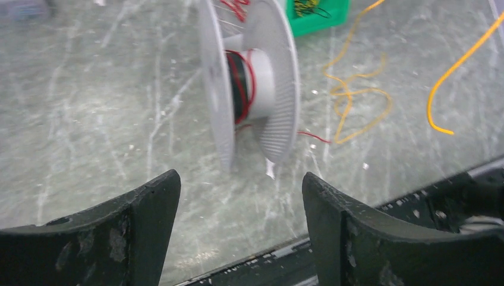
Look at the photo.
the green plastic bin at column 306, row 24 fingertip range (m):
0.351
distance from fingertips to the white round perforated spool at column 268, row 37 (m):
0.183
